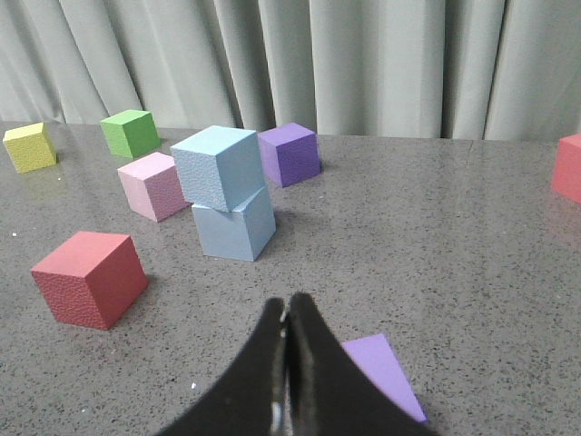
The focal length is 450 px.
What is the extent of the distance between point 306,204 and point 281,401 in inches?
18.38

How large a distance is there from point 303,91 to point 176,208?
32.1cm

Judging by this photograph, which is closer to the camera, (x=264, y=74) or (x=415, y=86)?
(x=415, y=86)

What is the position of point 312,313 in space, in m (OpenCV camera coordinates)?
(0.006, 0.024, 0.102)

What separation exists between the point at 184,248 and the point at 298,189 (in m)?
0.166

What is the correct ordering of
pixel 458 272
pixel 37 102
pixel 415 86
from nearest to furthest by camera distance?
pixel 458 272
pixel 415 86
pixel 37 102

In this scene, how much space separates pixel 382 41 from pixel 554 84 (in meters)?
0.230

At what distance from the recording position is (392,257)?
1.406ft

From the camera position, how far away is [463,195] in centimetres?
50.9

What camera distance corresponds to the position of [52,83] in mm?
975

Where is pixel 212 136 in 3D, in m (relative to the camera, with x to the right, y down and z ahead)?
(-0.073, -0.069, 0.438)

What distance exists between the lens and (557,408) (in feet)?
0.919

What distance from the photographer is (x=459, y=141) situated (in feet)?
2.079

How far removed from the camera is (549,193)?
490 millimetres

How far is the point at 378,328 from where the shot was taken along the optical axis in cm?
35.5

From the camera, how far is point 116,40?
82.6cm

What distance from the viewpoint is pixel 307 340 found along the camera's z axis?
89 mm

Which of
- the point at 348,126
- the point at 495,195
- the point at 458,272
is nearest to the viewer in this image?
the point at 458,272

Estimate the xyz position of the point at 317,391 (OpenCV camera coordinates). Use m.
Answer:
(0.005, 0.030, 0.073)

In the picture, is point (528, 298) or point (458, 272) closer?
point (528, 298)

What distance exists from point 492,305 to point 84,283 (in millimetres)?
331

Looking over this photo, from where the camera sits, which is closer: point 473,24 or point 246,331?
point 246,331

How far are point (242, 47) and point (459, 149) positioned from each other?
1.244 feet
